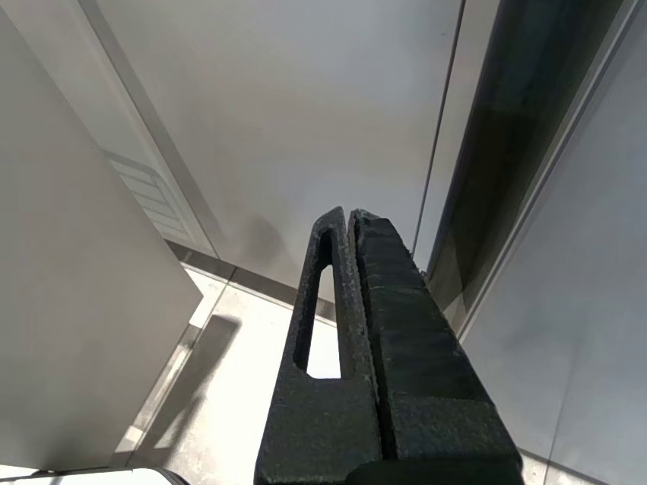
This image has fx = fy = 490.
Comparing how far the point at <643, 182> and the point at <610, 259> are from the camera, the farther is the point at <610, 259>.
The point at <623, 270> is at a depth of 347 millimeters.
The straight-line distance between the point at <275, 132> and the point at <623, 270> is 296 millimeters.
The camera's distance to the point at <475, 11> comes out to 261 millimeters.
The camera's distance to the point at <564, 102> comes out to 281 millimeters.
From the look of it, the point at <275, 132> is 441 millimeters from the camera.
